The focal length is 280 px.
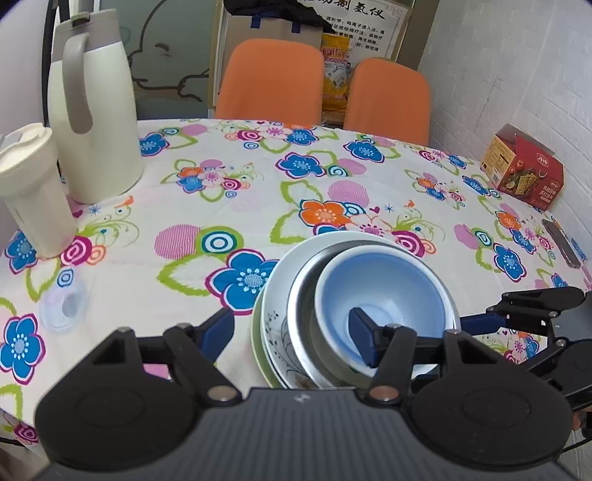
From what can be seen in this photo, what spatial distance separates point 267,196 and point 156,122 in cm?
35.1

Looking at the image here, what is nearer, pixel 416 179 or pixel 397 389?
pixel 397 389

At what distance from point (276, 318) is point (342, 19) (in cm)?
146.8

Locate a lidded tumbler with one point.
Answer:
[31, 192]

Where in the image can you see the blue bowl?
(384, 292)

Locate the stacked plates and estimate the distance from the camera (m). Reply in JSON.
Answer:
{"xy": [268, 315], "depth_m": 0.188}

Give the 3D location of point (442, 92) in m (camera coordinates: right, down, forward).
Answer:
(0.661, -0.742, 1.064)

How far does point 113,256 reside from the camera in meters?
0.255

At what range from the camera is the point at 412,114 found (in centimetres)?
97.4

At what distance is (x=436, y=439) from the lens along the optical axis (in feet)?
0.138

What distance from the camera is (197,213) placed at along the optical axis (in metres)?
0.326

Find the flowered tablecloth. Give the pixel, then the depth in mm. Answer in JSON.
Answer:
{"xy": [258, 192], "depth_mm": 374}

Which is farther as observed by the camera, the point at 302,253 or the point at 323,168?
the point at 323,168

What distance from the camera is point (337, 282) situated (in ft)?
0.663

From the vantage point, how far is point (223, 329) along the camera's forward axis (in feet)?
0.394

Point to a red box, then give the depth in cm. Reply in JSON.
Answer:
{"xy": [523, 168], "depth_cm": 51.4}

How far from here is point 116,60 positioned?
0.213m

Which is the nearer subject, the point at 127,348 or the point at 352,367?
the point at 127,348

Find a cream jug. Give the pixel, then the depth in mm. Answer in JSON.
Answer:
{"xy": [94, 110], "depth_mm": 219}

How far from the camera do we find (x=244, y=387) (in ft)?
0.659

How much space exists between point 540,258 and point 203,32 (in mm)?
1615

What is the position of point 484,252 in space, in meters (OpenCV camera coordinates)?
(0.293, 0.011, 0.383)

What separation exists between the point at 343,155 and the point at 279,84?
54.7cm
